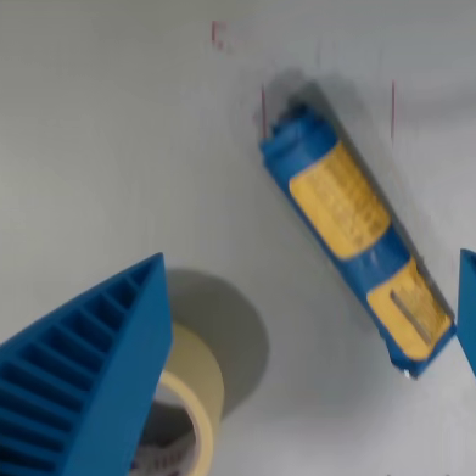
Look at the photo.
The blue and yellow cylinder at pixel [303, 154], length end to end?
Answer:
Best guess, 0.147 m.
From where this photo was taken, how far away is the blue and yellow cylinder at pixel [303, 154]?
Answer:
The camera is 0.344 m from the blue and yellow cylinder at pixel [303, 154].
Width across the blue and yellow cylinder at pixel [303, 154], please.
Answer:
About 0.035 m, judging by the image.
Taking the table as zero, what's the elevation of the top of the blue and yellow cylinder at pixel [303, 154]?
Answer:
Its top is 0.030 m up.
